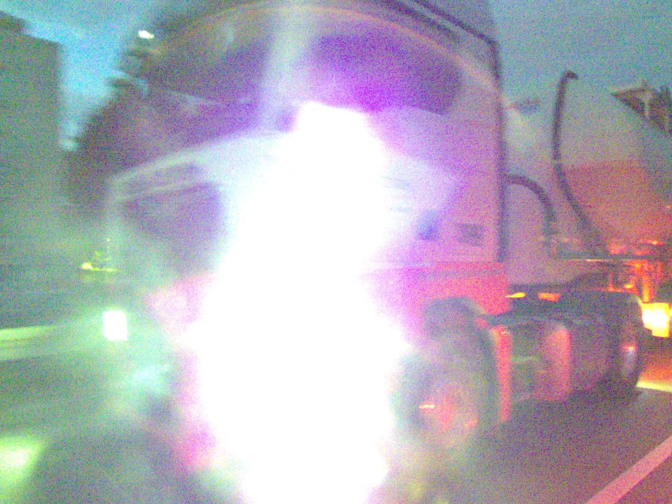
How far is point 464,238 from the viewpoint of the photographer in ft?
11.3

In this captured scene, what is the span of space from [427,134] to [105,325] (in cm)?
432

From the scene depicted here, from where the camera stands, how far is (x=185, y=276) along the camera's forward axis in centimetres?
373

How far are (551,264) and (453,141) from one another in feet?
11.3

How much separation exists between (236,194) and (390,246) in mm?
1008

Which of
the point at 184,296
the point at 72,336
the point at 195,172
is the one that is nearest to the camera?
the point at 195,172

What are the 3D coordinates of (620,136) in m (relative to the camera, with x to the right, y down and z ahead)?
(3.30, -1.29, 6.05)

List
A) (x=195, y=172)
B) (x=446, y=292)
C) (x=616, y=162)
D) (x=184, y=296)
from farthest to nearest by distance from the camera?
(x=616, y=162) > (x=184, y=296) > (x=195, y=172) > (x=446, y=292)

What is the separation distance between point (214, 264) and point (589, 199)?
16.9ft

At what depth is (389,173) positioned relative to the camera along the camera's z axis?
2894 millimetres

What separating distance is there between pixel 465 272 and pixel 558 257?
3301 millimetres

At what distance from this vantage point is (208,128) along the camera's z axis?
360 cm

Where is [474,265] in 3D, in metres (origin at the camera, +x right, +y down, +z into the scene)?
(0.97, 0.09, 3.58)

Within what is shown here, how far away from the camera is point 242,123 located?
10.2 feet

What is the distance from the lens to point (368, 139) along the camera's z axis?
281 cm

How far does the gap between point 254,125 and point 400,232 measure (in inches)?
43.6

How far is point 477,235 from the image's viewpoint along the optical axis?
3.58 meters

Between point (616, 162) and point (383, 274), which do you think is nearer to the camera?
point (383, 274)

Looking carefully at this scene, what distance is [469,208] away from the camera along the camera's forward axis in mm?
3482

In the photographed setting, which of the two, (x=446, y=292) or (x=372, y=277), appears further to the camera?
(x=446, y=292)

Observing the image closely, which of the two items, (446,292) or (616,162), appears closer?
(446,292)

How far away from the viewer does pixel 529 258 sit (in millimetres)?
6005

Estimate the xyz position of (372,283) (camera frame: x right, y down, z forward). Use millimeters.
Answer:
(203, 169, 2816)
